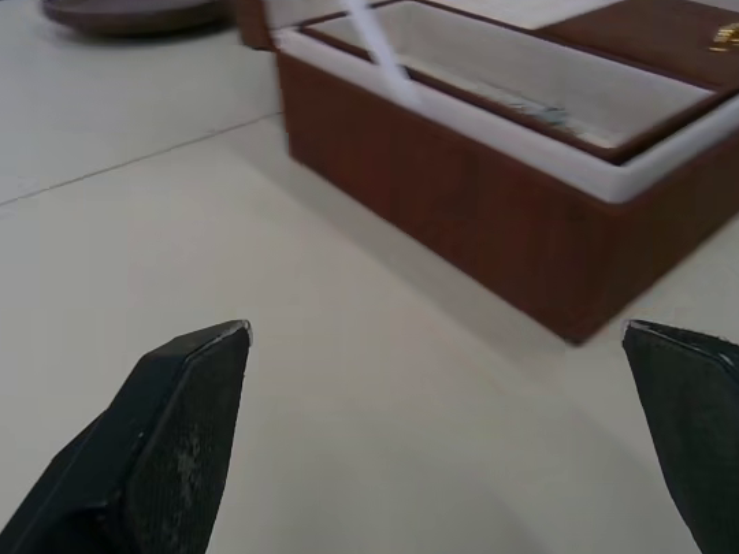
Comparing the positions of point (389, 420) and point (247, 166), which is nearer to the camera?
point (389, 420)

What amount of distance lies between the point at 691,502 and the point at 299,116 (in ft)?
0.692

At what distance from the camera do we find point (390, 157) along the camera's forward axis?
20.0 centimetres

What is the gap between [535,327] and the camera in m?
0.173

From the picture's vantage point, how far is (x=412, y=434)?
5.71 inches

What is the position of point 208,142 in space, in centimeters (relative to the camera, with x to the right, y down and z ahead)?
(-8.3, -6.9, 28.2)

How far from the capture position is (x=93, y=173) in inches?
10.43

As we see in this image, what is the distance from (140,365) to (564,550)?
0.095 metres

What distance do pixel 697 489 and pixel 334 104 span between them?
0.182m

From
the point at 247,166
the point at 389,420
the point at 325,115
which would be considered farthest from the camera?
the point at 247,166

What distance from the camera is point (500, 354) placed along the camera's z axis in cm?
16.6

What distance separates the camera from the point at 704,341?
0.079 m

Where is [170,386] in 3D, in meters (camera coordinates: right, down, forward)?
(-0.025, 0.014, 0.069)

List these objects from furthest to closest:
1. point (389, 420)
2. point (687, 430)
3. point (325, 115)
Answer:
point (325, 115), point (389, 420), point (687, 430)

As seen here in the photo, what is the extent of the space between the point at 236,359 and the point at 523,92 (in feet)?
0.597

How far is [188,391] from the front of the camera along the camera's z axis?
7.2 cm

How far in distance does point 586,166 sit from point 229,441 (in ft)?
0.355

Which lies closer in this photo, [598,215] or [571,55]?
[598,215]

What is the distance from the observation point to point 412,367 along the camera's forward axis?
0.164 meters

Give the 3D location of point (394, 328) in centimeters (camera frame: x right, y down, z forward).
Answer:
(0.8, 1.7, 17.7)

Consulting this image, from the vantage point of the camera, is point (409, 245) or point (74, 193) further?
point (74, 193)

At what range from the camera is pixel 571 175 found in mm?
141
